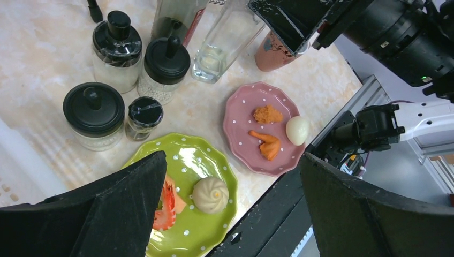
> Closer to the TCP: the white basket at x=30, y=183 or the green plate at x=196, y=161?
white basket
